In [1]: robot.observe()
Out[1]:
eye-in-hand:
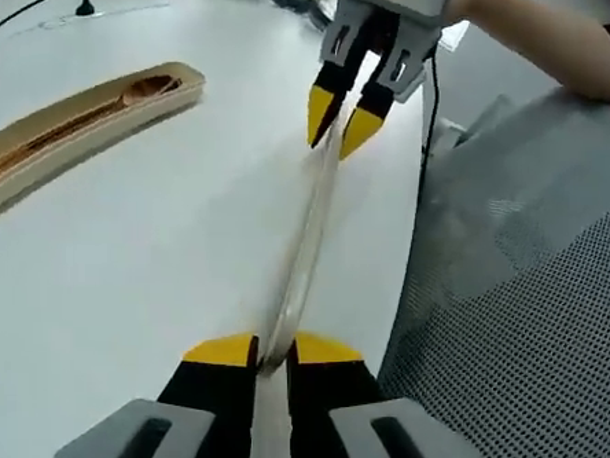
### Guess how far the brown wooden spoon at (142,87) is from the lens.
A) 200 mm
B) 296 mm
A

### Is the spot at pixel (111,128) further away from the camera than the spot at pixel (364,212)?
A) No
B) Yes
A

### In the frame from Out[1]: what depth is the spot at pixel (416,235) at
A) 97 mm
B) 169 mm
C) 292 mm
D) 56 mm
C

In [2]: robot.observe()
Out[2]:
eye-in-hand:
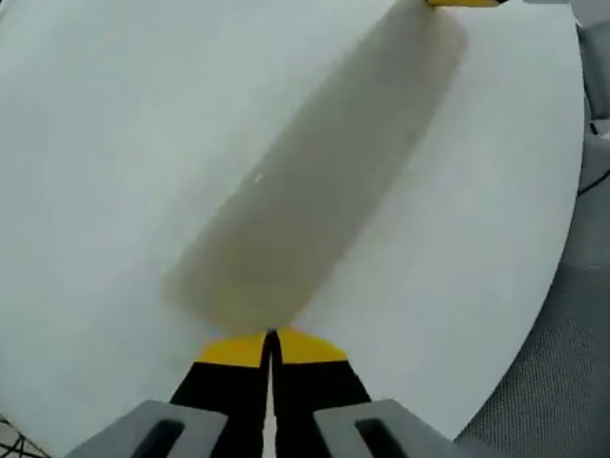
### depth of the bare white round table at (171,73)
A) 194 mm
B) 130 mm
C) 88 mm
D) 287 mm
B

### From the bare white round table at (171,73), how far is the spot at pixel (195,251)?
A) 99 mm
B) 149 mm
A

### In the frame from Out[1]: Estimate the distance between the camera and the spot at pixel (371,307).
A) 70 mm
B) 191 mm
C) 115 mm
B

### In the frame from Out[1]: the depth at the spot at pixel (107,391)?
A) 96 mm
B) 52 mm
A

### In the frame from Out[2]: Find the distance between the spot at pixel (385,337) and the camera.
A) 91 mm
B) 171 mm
B

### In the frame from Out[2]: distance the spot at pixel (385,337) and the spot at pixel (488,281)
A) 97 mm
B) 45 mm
A

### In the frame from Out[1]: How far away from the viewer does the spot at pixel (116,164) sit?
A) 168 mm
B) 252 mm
A

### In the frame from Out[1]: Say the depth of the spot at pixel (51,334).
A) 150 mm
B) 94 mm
B

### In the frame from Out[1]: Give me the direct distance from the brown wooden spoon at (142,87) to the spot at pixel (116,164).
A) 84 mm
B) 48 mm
A

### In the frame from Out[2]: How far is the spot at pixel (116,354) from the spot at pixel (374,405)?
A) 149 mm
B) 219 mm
A

